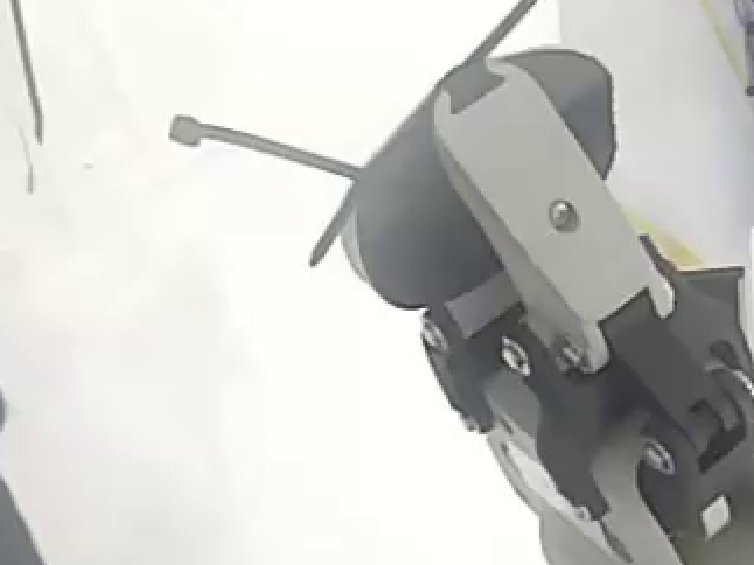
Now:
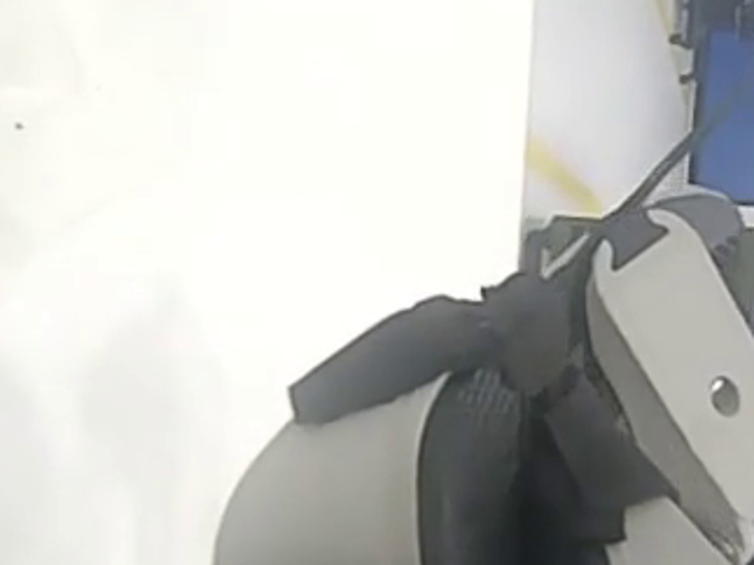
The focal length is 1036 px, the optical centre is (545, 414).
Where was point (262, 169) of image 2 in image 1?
[307, 205]
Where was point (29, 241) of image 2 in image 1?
[106, 261]
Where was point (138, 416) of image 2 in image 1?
[214, 409]
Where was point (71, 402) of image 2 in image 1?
[153, 393]
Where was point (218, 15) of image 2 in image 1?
[252, 78]
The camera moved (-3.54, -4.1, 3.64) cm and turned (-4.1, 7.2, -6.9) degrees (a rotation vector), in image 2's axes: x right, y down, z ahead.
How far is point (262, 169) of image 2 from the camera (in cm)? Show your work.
Same point in image 1: (307, 205)
Lens distortion: small
Without the rotation = (307, 205) rotated by (4.1, -7.2, 6.9) degrees = (193, 80)
Shift in y = 80 − 169 = -89 px
Pixels from centre = 80 − 414 = -334 px
Depth = (focal length × move down − pixels from centre × move ahead) ÷ shift = (1036 × (-4.1) − (-334) × 3.64) ÷ (-89) = (-4247.6 − (-1215.76)) ÷ (-89) = -3031.84 ÷ (-89) = 34.1 cm
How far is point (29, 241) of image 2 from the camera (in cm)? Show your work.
Same point in image 1: (106, 261)
Lens distortion: small
Without the rotation = (106, 261) rotated by (4.1, -7.2, 6.9) degrees = (-37, 108)
Shift in y = 108 − 241 = -133 px
Pixels from centre = 108 − 414 = -306 px
Depth = (focal length × move down − pixels from centre × move ahead) ÷ shift = (1036 × (-4.1) − (-306) × 3.64) ÷ (-133) = (-4247.6 − (-1113.84)) ÷ (-133) = -3133.76 ÷ (-133) = 23.6 cm
